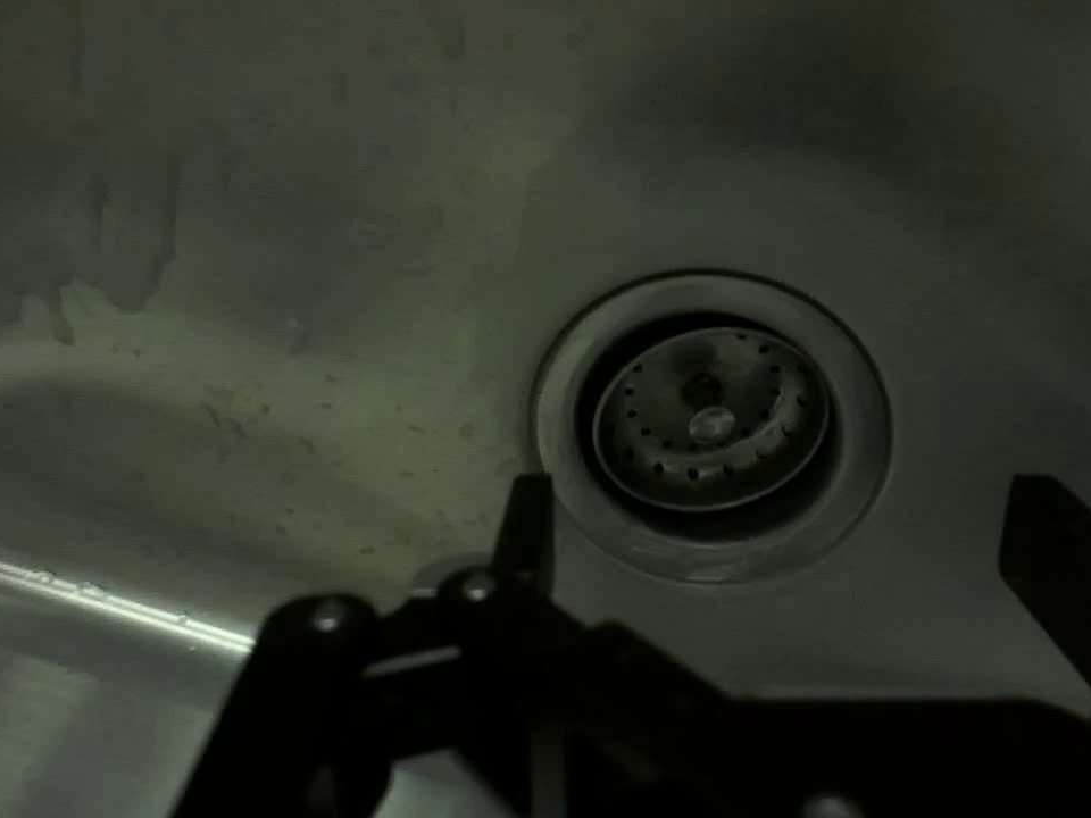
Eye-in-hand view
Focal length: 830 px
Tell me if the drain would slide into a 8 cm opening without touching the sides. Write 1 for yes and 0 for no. 0
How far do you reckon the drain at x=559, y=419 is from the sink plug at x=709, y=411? 5.1 cm.
